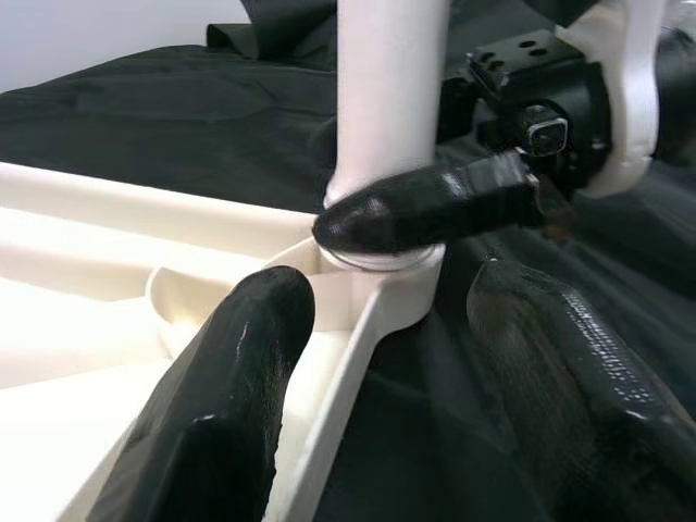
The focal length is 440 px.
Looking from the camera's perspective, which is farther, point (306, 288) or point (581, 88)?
point (581, 88)

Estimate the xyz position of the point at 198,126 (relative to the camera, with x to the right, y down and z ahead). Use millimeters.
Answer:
(-151, -133, 428)

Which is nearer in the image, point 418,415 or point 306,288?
point 306,288

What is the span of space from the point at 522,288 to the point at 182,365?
57 mm

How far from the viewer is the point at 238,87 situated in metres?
0.515

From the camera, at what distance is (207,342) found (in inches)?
2.66

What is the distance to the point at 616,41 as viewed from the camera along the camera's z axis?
133mm

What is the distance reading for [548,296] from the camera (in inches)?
2.86

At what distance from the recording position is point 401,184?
0.146m

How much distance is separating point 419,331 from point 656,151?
0.410ft

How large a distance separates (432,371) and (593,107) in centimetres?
12.6

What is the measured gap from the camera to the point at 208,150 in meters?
0.385

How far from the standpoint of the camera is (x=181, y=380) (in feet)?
0.205

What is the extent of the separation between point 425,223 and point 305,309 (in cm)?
6.6

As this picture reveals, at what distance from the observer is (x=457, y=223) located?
0.145m

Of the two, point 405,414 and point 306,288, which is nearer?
point 306,288

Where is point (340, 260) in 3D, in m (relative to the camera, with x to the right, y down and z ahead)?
(-0.005, -0.001, 0.176)

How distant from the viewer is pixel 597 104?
0.476ft

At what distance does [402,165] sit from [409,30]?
1.71 inches

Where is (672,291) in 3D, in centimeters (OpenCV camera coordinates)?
(17.1, 1.5, 23.6)
